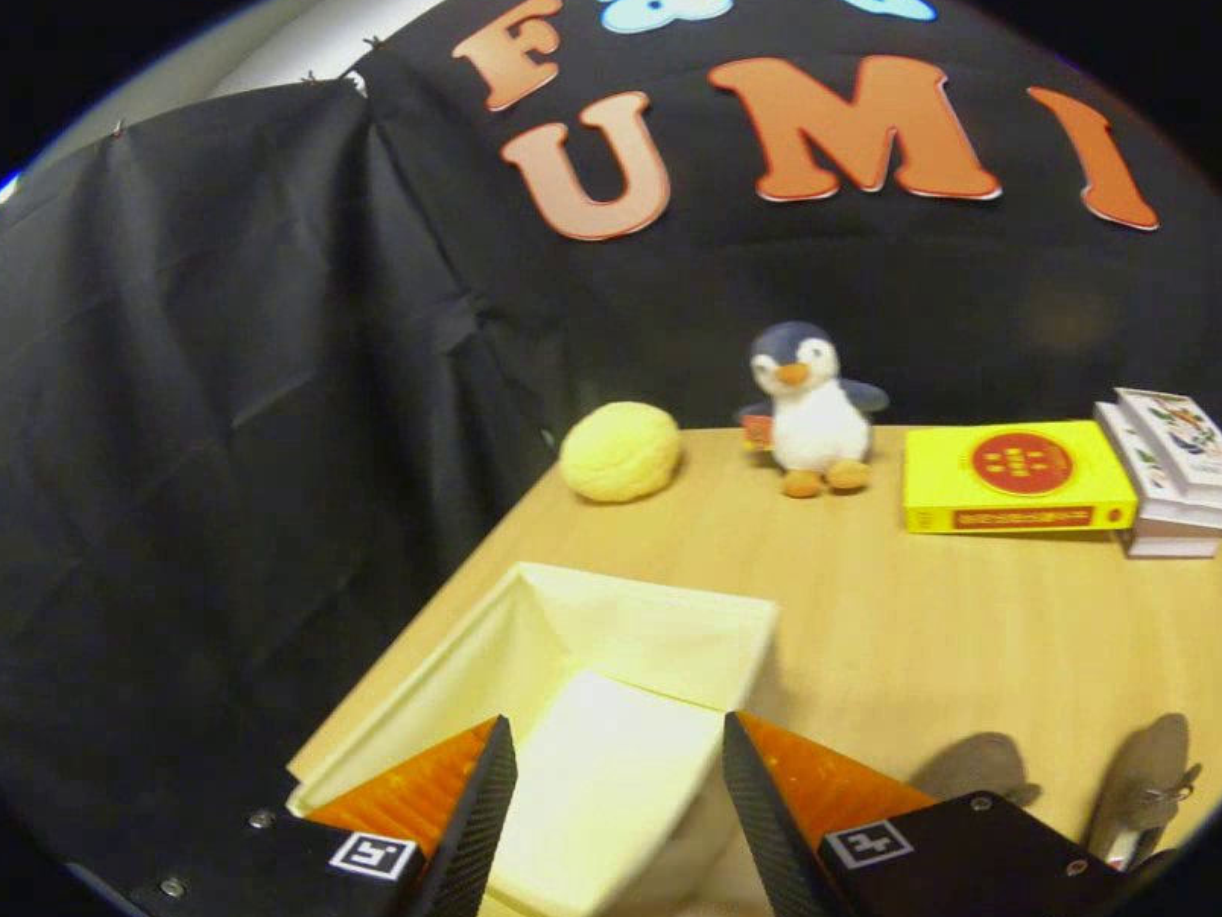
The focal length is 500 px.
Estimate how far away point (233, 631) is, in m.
0.663
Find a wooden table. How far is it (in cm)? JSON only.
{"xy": [958, 637], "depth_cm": 33.3}
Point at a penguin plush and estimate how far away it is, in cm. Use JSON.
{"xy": [815, 409], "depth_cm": 52.6}
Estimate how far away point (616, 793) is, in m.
0.319
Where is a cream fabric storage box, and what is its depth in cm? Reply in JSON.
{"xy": [642, 599], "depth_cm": 29.1}
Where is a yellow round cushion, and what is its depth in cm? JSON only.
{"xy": [617, 450], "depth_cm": 61.4}
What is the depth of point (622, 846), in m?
0.280
